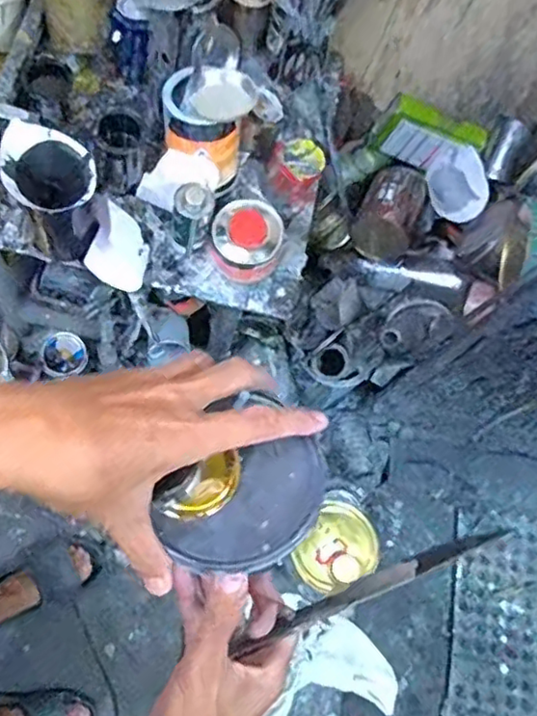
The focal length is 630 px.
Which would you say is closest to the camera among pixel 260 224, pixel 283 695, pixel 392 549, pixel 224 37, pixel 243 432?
pixel 243 432

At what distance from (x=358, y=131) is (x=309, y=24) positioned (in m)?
0.318

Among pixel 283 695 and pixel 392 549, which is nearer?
pixel 283 695

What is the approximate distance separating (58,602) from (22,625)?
0.076m

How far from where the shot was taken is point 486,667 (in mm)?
1306

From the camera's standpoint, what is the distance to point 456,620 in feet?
4.372

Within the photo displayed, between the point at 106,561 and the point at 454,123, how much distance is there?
3.453 feet

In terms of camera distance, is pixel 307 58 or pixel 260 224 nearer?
pixel 260 224

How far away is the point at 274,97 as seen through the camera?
36.90 inches

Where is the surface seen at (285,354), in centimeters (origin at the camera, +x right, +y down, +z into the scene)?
(2.9, -0.6, 131.4)

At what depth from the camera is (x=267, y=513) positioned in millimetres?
376

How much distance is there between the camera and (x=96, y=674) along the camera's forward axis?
114.7 centimetres

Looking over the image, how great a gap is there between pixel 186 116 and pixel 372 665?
1.052 m

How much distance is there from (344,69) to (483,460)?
84.5 centimetres

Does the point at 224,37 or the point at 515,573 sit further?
the point at 515,573

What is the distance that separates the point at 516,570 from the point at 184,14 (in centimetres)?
124.1

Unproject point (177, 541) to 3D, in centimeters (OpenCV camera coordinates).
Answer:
(-5.5, 11.0, 36.7)

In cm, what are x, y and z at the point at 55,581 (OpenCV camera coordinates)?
(-42.2, 44.1, 118.4)

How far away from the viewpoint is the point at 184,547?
365 millimetres

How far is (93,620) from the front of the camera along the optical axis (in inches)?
46.53

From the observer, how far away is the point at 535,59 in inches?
41.68

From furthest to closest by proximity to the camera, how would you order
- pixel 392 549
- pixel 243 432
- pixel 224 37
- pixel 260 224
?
pixel 392 549 > pixel 224 37 > pixel 260 224 > pixel 243 432

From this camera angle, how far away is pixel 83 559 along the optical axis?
1.200 meters
